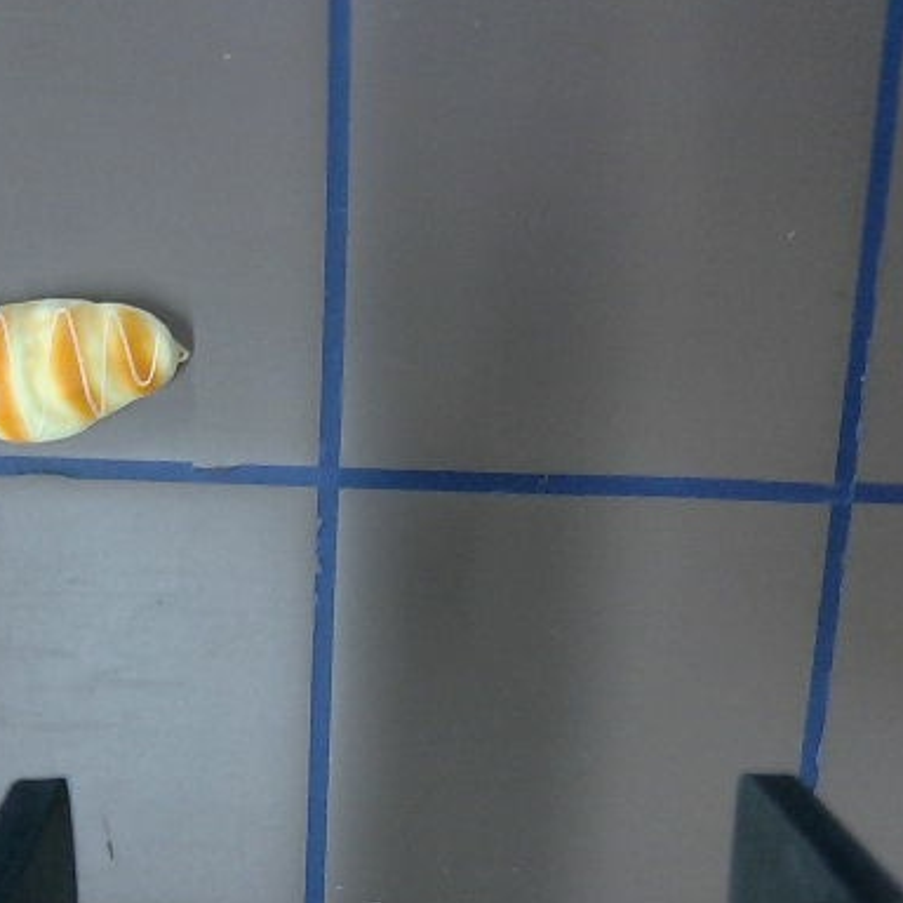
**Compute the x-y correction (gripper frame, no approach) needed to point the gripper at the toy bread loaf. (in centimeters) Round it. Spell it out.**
left: fourteen centimetres, up: four centimetres

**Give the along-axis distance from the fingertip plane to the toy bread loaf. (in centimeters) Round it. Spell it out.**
thirty-two centimetres

